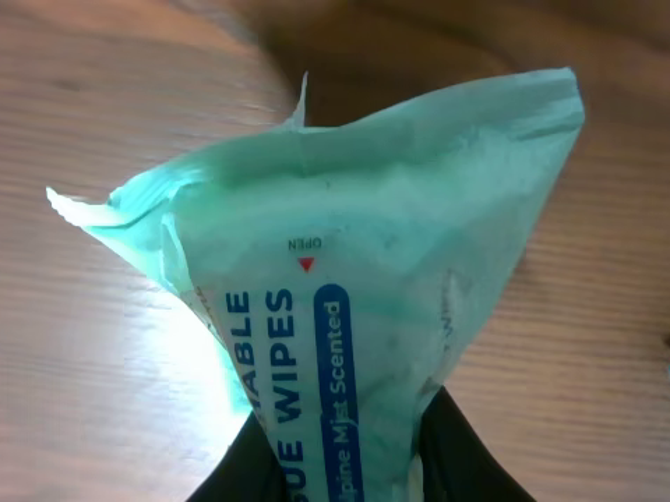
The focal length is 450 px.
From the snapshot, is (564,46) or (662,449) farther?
(662,449)

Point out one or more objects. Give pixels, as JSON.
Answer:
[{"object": "wipes pack", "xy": [362, 265]}]

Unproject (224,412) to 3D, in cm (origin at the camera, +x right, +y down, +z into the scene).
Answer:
(-4.4, 6.3, 17.8)

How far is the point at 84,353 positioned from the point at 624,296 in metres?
0.20

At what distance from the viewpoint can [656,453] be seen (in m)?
0.19

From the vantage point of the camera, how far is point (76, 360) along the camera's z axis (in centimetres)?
17.0

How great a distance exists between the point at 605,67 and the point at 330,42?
0.285ft

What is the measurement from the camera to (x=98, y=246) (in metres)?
0.16

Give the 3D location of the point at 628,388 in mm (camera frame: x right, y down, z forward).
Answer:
(118, 55, 179)

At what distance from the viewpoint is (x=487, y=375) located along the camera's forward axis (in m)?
0.17

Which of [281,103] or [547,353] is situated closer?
[281,103]

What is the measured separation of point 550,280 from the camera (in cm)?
16.3

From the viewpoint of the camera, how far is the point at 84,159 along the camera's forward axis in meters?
0.15

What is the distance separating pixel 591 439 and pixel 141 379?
0.18 m

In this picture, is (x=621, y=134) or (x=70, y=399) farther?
(x=70, y=399)

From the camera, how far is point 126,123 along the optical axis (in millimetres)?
143

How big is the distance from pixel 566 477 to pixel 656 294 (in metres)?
0.09

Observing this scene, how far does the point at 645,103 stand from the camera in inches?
5.66
